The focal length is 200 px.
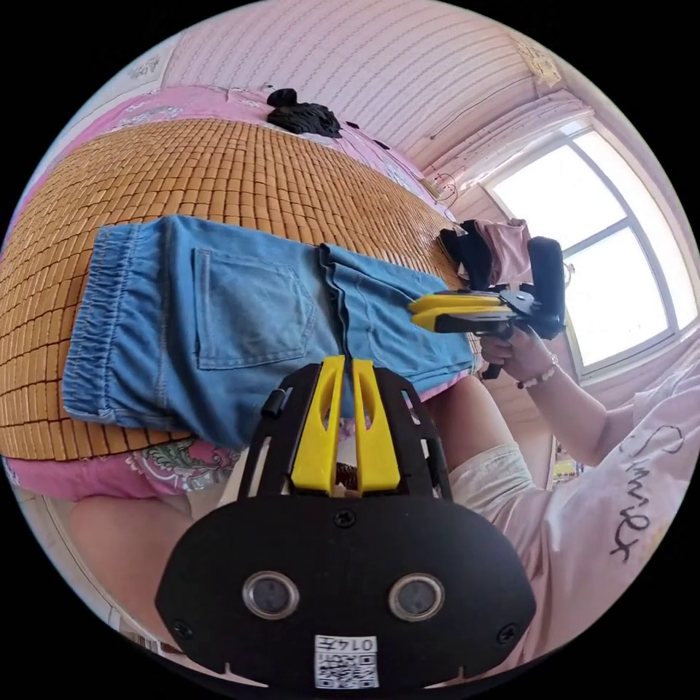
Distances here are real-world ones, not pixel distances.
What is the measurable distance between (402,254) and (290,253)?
0.344 metres

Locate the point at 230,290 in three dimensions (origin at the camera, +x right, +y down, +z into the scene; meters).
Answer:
(-0.134, -0.073, 0.194)

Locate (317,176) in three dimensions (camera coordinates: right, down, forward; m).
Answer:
(-0.092, -0.472, 0.407)

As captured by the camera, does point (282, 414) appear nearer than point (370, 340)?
Yes

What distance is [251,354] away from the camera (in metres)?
0.192

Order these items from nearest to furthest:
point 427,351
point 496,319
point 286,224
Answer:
point 496,319 → point 286,224 → point 427,351

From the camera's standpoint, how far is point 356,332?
0.292 meters

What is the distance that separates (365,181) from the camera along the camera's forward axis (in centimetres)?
55.3

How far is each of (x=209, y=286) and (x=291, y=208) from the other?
0.252 meters

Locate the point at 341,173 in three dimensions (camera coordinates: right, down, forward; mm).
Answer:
(-35, -575, 486)

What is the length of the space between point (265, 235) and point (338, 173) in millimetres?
463

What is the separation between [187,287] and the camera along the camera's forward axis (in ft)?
0.510

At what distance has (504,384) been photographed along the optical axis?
64.24 inches

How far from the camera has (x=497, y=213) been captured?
1.332 m

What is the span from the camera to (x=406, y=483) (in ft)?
0.194

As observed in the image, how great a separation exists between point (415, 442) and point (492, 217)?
89.30 inches

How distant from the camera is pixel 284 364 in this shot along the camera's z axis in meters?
0.213

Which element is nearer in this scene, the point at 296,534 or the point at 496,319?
the point at 296,534

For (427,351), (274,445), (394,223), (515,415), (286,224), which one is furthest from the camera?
(515,415)

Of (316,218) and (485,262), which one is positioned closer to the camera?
(316,218)

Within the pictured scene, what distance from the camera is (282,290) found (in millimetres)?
240

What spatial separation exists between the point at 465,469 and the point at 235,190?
0.638 metres

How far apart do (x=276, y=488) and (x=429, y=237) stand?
876mm
